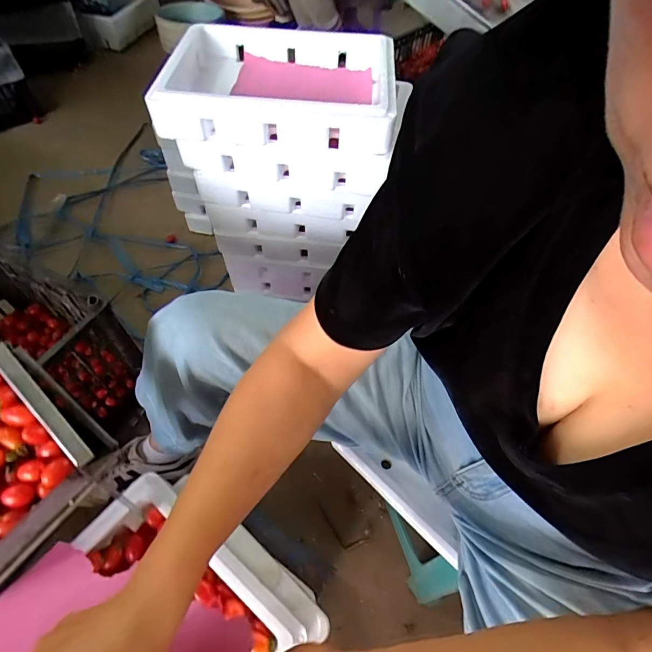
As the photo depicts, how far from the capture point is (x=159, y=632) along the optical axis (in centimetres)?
26.3

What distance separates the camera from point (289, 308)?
48.6 cm

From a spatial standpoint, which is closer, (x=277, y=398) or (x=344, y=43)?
(x=277, y=398)

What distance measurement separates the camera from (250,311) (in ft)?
1.522

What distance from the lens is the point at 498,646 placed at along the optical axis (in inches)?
11.44

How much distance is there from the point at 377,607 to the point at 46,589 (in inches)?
20.89

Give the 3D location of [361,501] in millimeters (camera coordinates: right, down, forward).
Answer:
(69, 345, 783)

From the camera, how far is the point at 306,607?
47.3cm

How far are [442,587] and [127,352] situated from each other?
2.264 feet

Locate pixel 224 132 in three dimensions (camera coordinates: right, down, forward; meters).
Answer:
(-0.150, -0.285, 0.587)

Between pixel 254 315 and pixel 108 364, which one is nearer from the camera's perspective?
pixel 254 315

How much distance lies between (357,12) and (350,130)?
53.84 inches

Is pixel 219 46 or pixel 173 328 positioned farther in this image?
pixel 219 46

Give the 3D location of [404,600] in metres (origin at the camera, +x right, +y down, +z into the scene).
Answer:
(0.136, 0.476, 0.691)

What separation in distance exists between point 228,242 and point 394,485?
531mm

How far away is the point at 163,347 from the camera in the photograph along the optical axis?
0.478 m

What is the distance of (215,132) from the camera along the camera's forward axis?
60.2 cm

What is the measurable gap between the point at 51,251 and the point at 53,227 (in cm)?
9.3

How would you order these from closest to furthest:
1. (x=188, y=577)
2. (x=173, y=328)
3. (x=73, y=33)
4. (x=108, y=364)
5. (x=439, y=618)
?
(x=188, y=577) < (x=173, y=328) < (x=439, y=618) < (x=108, y=364) < (x=73, y=33)

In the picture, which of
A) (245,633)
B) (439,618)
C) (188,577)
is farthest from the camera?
(439,618)

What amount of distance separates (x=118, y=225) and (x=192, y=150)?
0.739 meters

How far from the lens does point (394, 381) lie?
0.477 m

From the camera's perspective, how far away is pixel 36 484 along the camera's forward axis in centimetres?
40.0
